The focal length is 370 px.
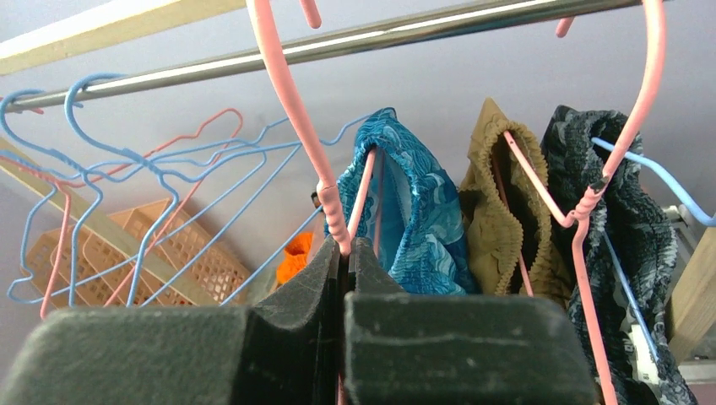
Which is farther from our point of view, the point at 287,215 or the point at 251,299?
the point at 251,299

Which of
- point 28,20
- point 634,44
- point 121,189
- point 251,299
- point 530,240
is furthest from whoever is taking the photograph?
point 251,299

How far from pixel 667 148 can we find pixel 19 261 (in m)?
1.15

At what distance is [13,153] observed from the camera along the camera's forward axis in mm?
392

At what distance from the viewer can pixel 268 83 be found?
51.9 cm

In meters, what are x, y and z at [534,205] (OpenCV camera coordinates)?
(0.135, 0.004, 0.290)

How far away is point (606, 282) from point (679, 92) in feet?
1.22

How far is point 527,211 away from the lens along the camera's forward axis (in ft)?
1.04

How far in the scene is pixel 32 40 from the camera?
0.686 feet

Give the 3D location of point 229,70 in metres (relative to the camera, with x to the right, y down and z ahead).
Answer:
(-0.067, -0.065, 0.181)

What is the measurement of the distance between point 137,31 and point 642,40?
529mm

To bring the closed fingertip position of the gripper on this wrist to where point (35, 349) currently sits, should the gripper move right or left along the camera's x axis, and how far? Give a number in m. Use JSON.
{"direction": "left", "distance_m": 0.022}

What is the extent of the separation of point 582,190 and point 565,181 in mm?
28

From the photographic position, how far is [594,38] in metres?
0.44

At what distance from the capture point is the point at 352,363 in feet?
0.10

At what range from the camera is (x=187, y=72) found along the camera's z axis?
0.19 metres

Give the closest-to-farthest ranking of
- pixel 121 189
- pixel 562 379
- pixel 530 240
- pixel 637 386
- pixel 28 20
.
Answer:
1. pixel 562 379
2. pixel 637 386
3. pixel 530 240
4. pixel 28 20
5. pixel 121 189

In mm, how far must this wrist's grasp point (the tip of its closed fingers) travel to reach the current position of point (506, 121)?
187

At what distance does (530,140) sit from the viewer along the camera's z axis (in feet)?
0.89

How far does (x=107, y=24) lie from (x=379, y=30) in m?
0.13

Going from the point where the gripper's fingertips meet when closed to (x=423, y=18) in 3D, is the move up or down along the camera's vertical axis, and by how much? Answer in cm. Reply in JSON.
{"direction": "up", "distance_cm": 8.6}

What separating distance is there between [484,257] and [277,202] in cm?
47.1

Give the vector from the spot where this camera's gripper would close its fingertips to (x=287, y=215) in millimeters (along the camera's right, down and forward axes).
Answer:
(-147, 11, 579)

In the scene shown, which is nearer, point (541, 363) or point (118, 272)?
point (541, 363)

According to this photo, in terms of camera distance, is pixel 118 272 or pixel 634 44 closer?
pixel 634 44

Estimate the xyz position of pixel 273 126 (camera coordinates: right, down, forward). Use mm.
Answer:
(-141, -116, 571)

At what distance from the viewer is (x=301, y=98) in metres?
0.53
